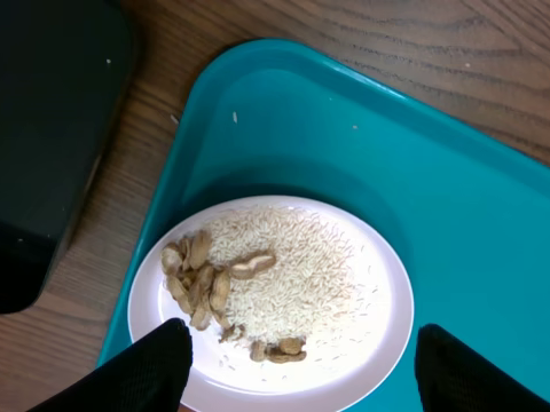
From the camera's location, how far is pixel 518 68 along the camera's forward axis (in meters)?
0.205

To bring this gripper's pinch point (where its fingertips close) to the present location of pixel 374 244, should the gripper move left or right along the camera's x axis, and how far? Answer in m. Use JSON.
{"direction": "right", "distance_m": 0.056}

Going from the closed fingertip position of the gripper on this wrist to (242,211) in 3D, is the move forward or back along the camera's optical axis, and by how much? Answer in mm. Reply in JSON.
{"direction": "forward", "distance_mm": 132}

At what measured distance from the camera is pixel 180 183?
22.4 cm

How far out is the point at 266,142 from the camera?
0.219 m

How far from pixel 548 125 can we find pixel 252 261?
0.202 metres

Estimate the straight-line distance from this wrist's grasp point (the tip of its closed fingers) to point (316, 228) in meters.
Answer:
0.138

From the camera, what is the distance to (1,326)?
27.2cm

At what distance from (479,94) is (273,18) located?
12.7 cm

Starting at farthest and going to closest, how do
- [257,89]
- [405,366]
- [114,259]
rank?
1. [405,366]
2. [114,259]
3. [257,89]

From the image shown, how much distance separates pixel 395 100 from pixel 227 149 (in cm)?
9.9

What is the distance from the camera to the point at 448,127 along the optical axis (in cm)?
20.3

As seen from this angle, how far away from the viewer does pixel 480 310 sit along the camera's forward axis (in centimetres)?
26.5

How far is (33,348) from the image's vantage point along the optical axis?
0.279m

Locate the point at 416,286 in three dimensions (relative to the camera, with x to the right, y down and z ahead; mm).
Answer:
(101, 57, 257)

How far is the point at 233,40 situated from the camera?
7.99 inches

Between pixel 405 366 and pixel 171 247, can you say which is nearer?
pixel 171 247

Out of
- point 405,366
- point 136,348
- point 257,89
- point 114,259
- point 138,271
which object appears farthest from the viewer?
point 405,366

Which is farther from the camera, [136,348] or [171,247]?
[171,247]

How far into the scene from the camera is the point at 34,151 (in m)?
0.223

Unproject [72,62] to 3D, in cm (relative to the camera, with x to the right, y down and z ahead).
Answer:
(-10.7, -7.6, 20.5)

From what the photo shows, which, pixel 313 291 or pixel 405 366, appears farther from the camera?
pixel 405 366

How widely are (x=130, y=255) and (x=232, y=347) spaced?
9.5 centimetres

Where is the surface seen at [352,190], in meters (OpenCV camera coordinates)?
(0.049, -0.010, 0.230)

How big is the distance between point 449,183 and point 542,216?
74mm

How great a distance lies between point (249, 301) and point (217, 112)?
11.8 centimetres

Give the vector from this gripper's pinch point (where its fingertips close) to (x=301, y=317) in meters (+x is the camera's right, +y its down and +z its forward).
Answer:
(0.012, 0.041, 0.155)
